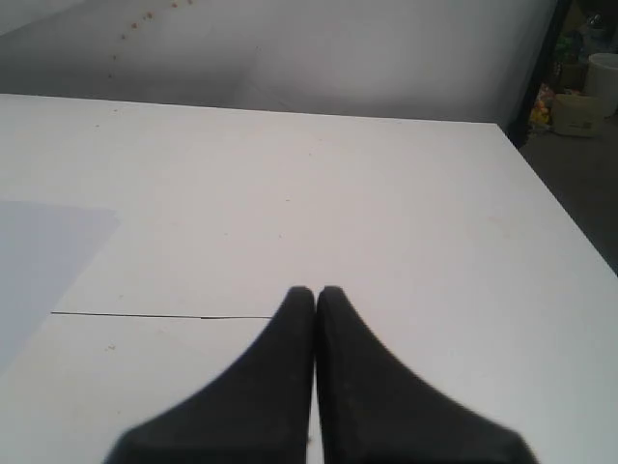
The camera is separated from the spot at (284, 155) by 569 millimeters.
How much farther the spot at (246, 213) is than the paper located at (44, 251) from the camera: 68 millimeters.
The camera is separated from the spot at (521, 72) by 707 millimeters.
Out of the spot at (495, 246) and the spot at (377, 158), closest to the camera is the spot at (495, 246).
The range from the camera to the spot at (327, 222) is 459 millimeters.
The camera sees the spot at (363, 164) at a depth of 564 millimeters.
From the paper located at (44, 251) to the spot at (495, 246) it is 395 millimeters.
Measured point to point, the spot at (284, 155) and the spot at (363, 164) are 95 millimeters apart.
